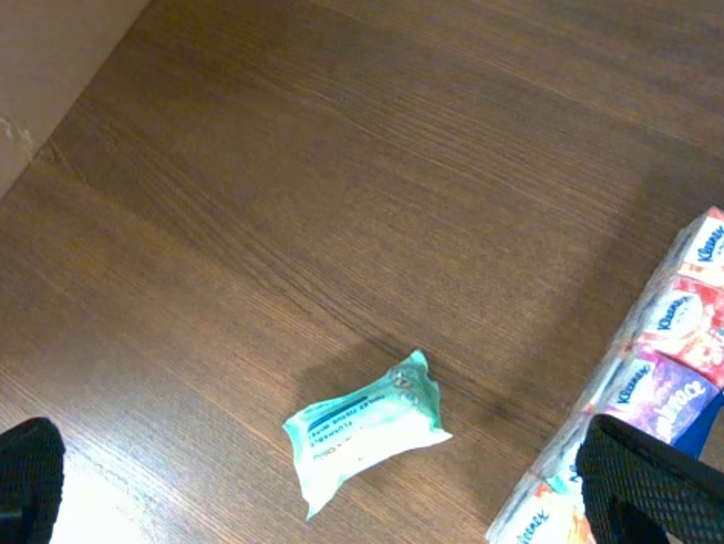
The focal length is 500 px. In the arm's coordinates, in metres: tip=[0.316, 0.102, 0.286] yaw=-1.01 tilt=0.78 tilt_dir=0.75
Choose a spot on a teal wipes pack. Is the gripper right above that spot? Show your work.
Teal wipes pack: at (363, 426)
Spot straight below the gripper: (404, 433)
Error right in the picture ≈ -0.028 m
Error up in the picture ≈ 0.003 m
Picture right, in the arm's axes = (cos(yaw), sin(yaw)) = (cos(-1.01), sin(-1.01)) = (0.532, -0.847)
Picture up, in the arm's axes = (-sin(yaw), cos(yaw)) = (0.847, 0.532)
Move = error right × picture right + error up × picture up = -0.028 × (0.532, -0.847) + 0.003 × (0.847, 0.532) = (-0.012, 0.025) m
Goal = tip + move = (0.316, 0.102) + (-0.012, 0.025) = (0.304, 0.127) m
Length of the move = √((-0.012)² + 0.025²) = 0.028 m
Lined up (within 0.02 m)? 0.028 ≥ 0.02, so no
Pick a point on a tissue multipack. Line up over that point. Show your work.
Tissue multipack: at (686, 353)
Spot straight below the gripper: (404, 433)
Error right in the picture ≈ 0.174 m
Error up in the picture ≈ 0.048 m
Picture right, in the arm's axes = (cos(yaw), sin(yaw)) = (cos(-1.01), sin(-1.01)) = (0.532, -0.847)
Picture up, in the arm's axes = (-sin(yaw), cos(yaw)) = (0.847, 0.532)
Move = error right × picture right + error up × picture up = 0.174 × (0.532, -0.847) + 0.048 × (0.847, 0.532) = (0.133, -0.122) m
Goal = tip + move = (0.316, 0.102) + (0.133, -0.122) = (0.449, -0.020) m
Length of the move = √(0.133² + (-0.122)²) = 0.180 m
Lined up before the move (within 0.02 m)? 0.180 ≥ 0.02, so no
